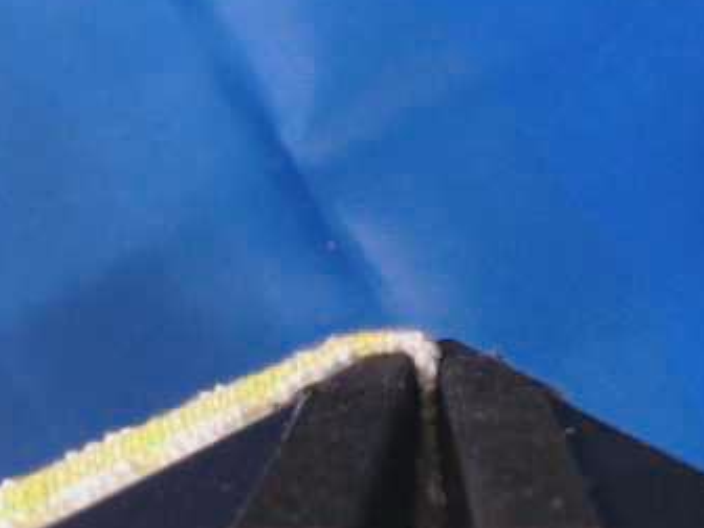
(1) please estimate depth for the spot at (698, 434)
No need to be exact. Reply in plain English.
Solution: Maybe 28 cm.
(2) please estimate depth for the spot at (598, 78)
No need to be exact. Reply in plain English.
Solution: Maybe 31 cm.
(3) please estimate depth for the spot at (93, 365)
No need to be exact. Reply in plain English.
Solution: Maybe 30 cm.
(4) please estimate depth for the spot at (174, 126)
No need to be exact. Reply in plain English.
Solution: Maybe 31 cm.
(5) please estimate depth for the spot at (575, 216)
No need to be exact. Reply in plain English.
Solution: Maybe 30 cm.
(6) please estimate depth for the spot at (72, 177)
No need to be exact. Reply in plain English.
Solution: Maybe 31 cm.
